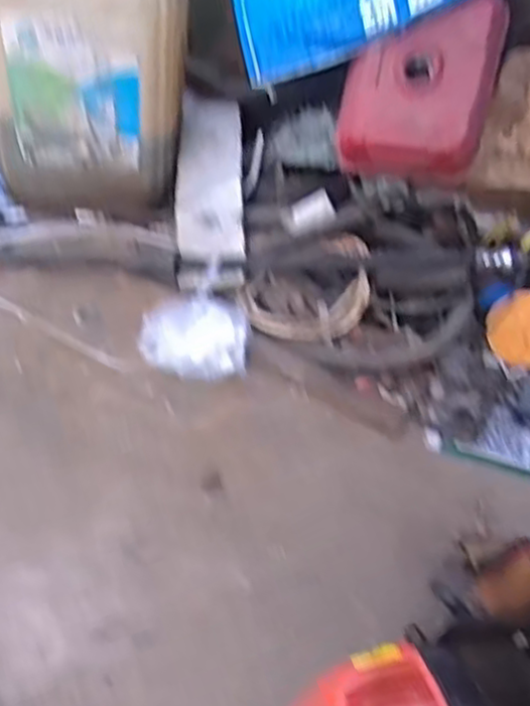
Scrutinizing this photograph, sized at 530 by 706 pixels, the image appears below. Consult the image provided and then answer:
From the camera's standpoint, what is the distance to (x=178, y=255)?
102.9 cm

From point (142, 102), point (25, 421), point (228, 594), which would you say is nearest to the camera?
point (228, 594)

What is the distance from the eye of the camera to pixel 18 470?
0.82 meters

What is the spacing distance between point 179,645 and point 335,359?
46.1cm

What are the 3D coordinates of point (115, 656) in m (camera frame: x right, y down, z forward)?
(-0.153, 0.311, 0.704)

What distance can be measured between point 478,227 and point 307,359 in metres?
0.33

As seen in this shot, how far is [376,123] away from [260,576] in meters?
0.64

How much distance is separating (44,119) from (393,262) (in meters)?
0.53

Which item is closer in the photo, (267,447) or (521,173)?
(267,447)

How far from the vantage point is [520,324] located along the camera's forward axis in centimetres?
107.1

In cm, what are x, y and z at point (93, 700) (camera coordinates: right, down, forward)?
(-16.9, 34.3, 67.0)

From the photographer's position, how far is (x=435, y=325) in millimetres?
1070

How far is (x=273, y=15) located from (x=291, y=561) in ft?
2.44

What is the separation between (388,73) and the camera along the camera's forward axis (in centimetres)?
105.1

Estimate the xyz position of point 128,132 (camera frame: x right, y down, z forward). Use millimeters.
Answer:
(-197, -312, 1061)

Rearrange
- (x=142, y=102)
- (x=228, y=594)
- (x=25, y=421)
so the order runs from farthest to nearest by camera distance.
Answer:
(x=142, y=102), (x=25, y=421), (x=228, y=594)

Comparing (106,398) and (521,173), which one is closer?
(106,398)

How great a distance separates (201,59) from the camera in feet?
4.03

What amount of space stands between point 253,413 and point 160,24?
1.682 feet

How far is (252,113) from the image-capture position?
1204 millimetres

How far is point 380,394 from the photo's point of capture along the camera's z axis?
40.00 inches

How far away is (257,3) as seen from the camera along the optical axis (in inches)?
42.24

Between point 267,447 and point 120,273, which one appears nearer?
point 267,447
